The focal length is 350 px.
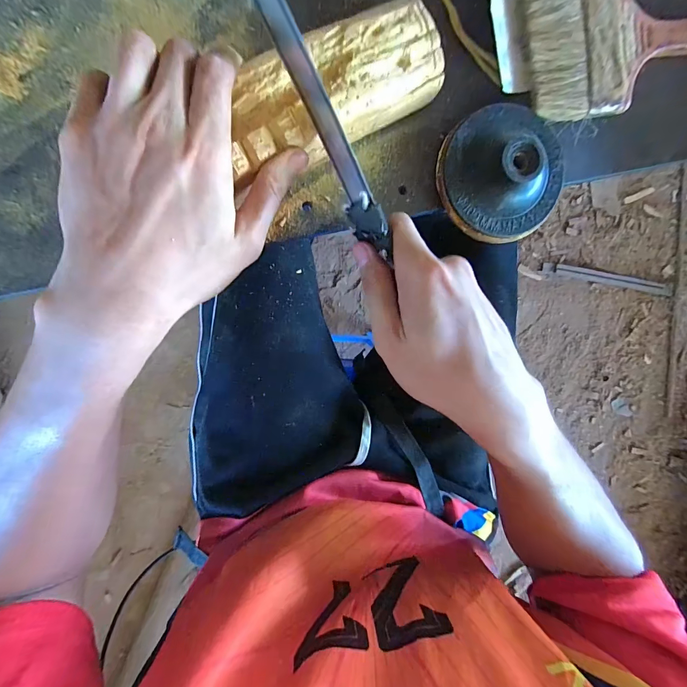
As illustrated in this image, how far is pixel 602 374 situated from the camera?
110.2cm

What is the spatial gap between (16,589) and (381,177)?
0.358m

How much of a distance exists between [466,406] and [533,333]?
101.9cm

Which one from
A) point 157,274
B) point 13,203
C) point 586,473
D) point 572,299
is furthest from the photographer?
point 572,299

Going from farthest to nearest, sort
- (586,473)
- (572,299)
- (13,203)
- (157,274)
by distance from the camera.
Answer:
(572,299) > (586,473) > (13,203) > (157,274)

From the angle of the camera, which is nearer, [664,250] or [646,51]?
[646,51]

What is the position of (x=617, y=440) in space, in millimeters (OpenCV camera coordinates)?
(893, 318, 1127)

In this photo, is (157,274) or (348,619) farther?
(348,619)

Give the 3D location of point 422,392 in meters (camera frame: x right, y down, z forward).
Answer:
(0.047, 0.029, 0.208)

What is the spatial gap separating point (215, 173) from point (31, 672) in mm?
284

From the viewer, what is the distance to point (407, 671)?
193 millimetres

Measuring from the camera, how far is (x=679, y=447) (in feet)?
3.809

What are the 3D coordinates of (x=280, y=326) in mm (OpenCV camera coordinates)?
(-73, -20, 401)

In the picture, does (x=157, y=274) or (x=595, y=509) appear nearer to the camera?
(x=157, y=274)

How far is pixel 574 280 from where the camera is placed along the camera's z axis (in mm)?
1071

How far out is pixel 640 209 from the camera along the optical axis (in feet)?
3.541

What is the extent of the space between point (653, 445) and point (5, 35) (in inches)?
63.97

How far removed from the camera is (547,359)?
42.34 inches

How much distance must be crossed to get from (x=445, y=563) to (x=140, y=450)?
3.090 ft

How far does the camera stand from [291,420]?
1.326 feet

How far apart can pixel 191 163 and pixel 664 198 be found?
146.7 cm

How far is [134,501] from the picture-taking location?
96.9cm

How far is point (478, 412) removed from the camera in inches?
7.86
